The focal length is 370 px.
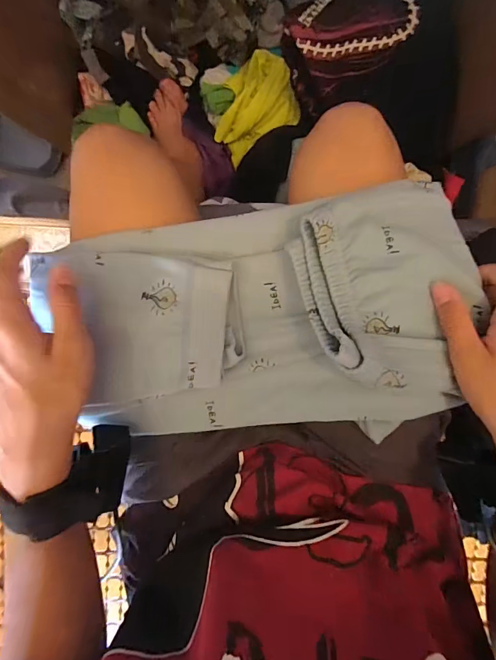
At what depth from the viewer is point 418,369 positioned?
29.9 cm

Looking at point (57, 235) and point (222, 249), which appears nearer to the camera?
point (222, 249)

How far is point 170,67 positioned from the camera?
0.709 m

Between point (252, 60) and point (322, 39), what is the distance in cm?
13.9

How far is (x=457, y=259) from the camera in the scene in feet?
1.002

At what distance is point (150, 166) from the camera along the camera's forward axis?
1.158ft

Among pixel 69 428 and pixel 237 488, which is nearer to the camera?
pixel 69 428

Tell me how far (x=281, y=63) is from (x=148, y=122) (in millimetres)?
303

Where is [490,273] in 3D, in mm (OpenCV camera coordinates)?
(210, -49, 312)

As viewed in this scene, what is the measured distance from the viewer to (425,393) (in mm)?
304

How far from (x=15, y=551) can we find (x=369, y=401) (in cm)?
28.5

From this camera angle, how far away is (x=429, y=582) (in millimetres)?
307

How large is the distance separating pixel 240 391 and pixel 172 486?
115 millimetres

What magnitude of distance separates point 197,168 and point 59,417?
2.119 ft

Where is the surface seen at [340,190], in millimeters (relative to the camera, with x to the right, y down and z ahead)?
(87, -132, 341)

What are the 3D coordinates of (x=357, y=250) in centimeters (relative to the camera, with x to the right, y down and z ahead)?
(9.1, -6.6, 30.2)

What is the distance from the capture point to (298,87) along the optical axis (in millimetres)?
761

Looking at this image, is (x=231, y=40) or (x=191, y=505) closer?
(x=191, y=505)

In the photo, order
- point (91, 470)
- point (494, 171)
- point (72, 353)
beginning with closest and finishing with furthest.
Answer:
point (72, 353), point (91, 470), point (494, 171)

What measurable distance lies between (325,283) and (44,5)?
86.7cm

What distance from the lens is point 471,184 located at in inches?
29.13

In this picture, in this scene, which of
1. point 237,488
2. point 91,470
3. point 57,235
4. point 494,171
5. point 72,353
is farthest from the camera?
point 494,171

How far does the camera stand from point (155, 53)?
68.8cm
